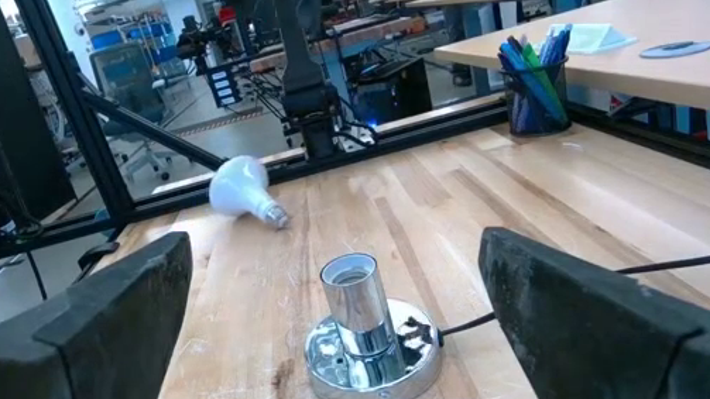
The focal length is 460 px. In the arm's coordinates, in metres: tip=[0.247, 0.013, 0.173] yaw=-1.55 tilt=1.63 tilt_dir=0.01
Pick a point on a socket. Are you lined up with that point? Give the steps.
Socket: pixel (367, 333)
Spot straight below the gripper: below the image
Error right in the image ≈ -0.002 m
Error up in the image ≈ 0.160 m
Image right, in the arm's axes = (cos(yaw), sin(yaw)) = (cos(-1.55), sin(-1.55)) = (0.021, -1.000)
Image up, in the arm's axes = (-sin(yaw), cos(yaw)) = (1.000, 0.021)
Move = error right × image right + error up × image up = -0.002 × (0.021, -1.000) + 0.160 × (1.000, 0.021) = (0.160, 0.005) m
Target = tip + move = (0.247, 0.013) + (0.160, 0.005) = (0.407, 0.018) m
Length of the move = √(0.160² + 0.005²) = 0.160 m
Lined up (within 0.02 m)? 0.160 ≥ 0.02, so no
